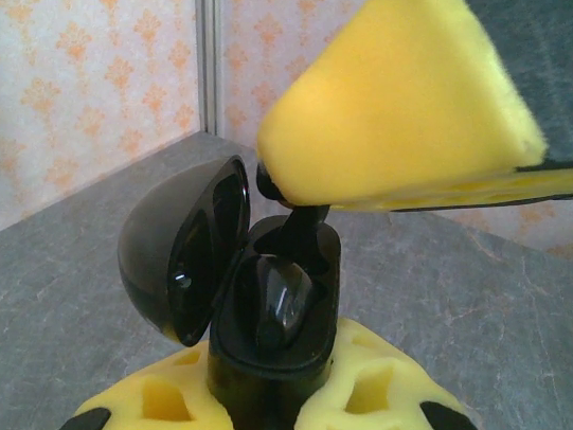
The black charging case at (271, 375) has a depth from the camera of 6.0 centimetres.
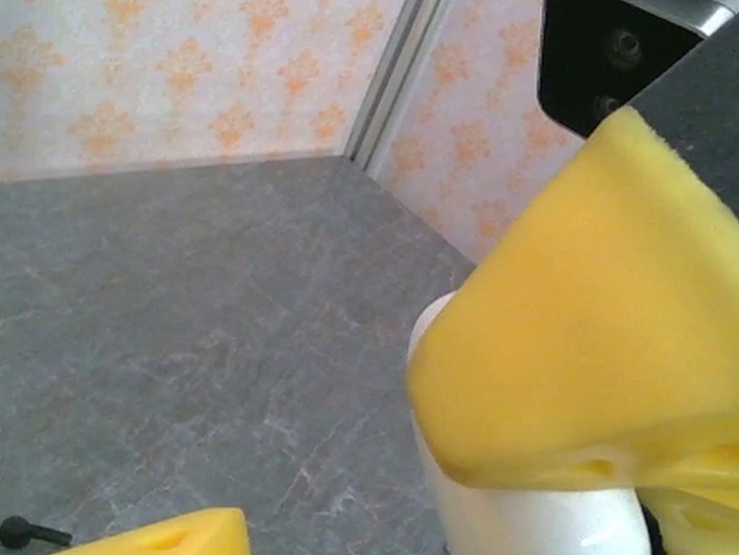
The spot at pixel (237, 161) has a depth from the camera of 72.8 centimetres.
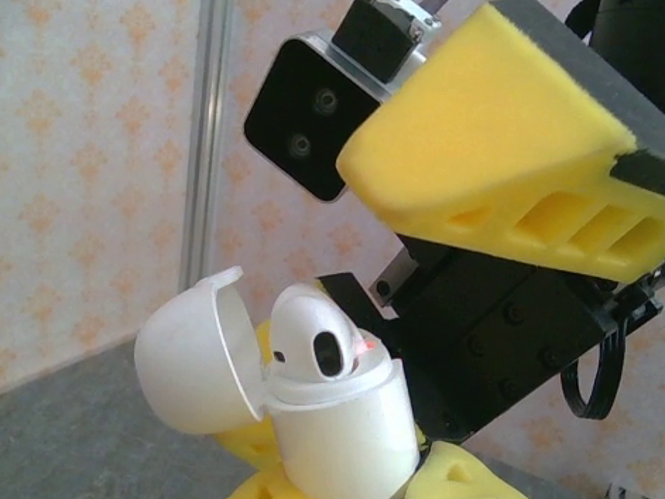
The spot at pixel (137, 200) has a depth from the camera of 84.8 centimetres.
